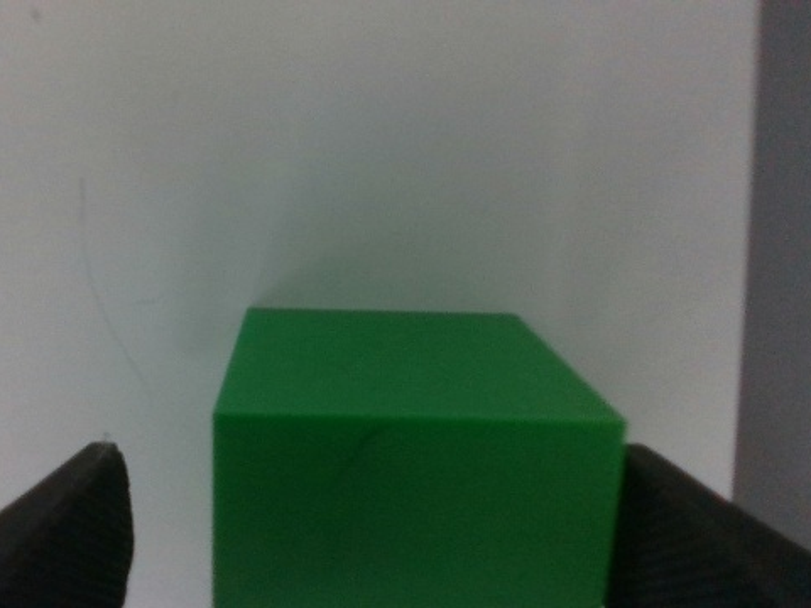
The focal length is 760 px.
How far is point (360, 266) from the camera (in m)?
0.135
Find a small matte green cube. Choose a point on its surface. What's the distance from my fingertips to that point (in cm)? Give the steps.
Where the fingertips would meet: at (357, 514), depth ≈ 11.9 cm
Small matte green cube: at (414, 456), depth ≈ 9.4 cm
Ahead = object depth - fingertip depth = 9.4 - 11.9 = -2.5 cm
Right of the fingertips ≈ 0.6 cm
Down from the fingertips ≈ -1.4 cm
Distance = sqrt(ahead^2 + right^2 + down^2) = sqrt((-2.5)^2 + 0.6^2 + (-1.4)^2) = 2.9 cm
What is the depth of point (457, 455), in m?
0.094
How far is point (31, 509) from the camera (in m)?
0.095
